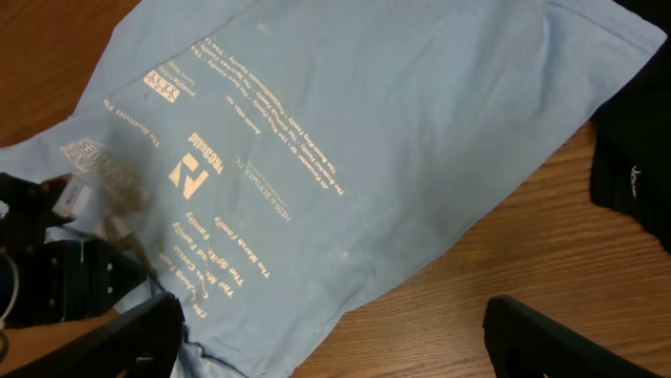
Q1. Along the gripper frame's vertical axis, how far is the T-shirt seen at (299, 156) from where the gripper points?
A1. For the arm to point straight at the T-shirt seen at (299, 156), its up/down shift in the tool frame is 4.3 centimeters down.

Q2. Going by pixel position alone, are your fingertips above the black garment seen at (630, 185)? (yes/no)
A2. No.

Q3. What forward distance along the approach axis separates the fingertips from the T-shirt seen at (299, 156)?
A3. Around 25.2 centimeters forward.

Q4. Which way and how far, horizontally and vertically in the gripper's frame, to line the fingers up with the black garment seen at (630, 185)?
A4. Move the gripper 22.7 centimeters right and 3.4 centimeters down.

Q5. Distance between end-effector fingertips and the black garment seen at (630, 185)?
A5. 28.2 centimeters away.

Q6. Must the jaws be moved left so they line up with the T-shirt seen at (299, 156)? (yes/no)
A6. Yes

